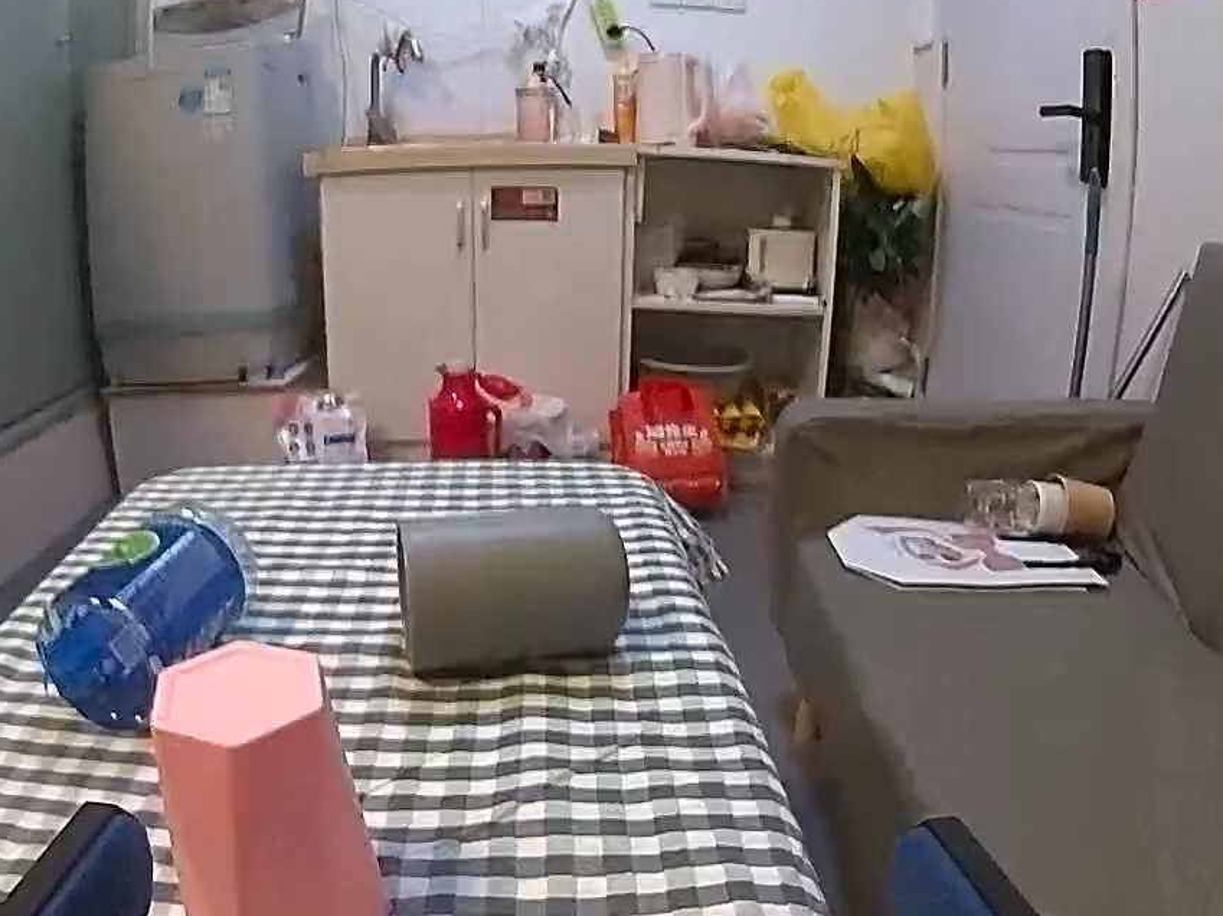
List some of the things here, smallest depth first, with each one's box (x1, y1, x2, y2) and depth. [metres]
blue plastic bottle: [36, 508, 254, 730], 0.377 m
gray cylinder: [398, 507, 628, 674], 0.389 m
brown paper cup: [1056, 477, 1116, 540], 1.009 m
yellow plastic bag: [768, 69, 938, 194], 1.823 m
red bag: [609, 377, 727, 511], 1.865 m
white door: [321, 171, 477, 442], 1.916 m
white kitchen cabinet: [320, 158, 632, 444], 1.921 m
white door: [475, 170, 627, 431], 1.922 m

